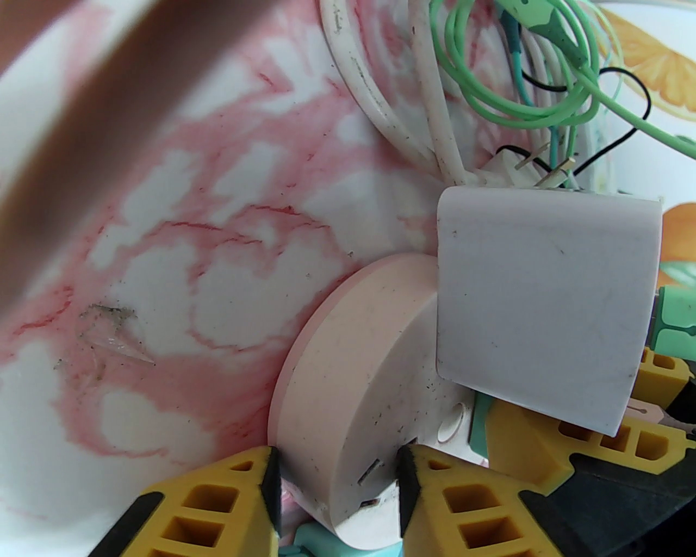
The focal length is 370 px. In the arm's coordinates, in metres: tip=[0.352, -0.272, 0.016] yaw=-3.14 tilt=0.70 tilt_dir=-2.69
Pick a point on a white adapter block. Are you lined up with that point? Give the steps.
White adapter block: at (544, 305)
Where the gripper would land if it went straight down: (317, 449)
Gap right in the image ≈ 0.024 m
Gap up in the image ≈ 0.046 m
Image right, in the arm's axes = (cos(yaw), sin(yaw)) = (cos(-3.14), sin(-3.14)) = (-1.000, -0.002)
Image up, in the arm's axes = (-sin(yaw), cos(yaw)) = (0.002, -1.000)
Move = gap right × image right + gap up × image up = 0.024 × (-1.000, -0.002) + 0.046 × (0.002, -1.000) = (-0.024, -0.046) m
Target = tip + move = (0.352, -0.272) + (-0.024, -0.046) = (0.328, -0.318) m
Length of the move = √((-0.024)² + (-0.046)²) = 0.052 m
Lined up (within 0.02 m)? 0.052 ≥ 0.02, so no
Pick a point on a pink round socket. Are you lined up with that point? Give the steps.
Pink round socket: at (348, 369)
Where the gripper would land if it went straight down: (317, 449)
Gap right in the image ≈ 0.003 m
Gap up in the image ≈ 0.027 m
Image right, in the arm's axes = (cos(yaw), sin(yaw)) = (cos(-3.14), sin(-3.14)) = (-1.000, -0.002)
Image up, in the arm's axes = (-sin(yaw), cos(yaw)) = (0.002, -1.000)
Move = gap right × image right + gap up × image up = 0.003 × (-1.000, -0.002) + 0.027 × (0.002, -1.000) = (-0.003, -0.027) m
Target = tip + move = (0.352, -0.272) + (-0.003, -0.027) = (0.349, -0.299) m
Length of the move = √((-0.003)² + (-0.027)²) = 0.027 m
Lined up (within 0.02 m)? 0.027 ≥ 0.02, so no
